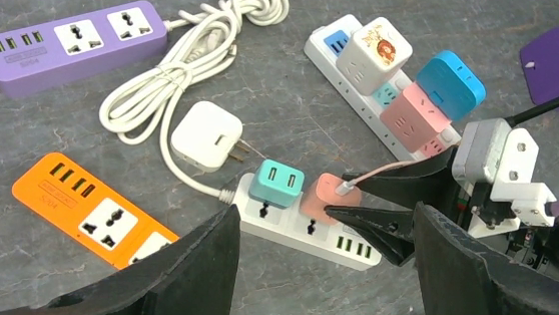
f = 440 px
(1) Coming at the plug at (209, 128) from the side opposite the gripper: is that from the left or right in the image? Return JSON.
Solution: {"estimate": "left"}
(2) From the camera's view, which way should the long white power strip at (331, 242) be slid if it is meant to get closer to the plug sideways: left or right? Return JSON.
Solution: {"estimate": "left"}
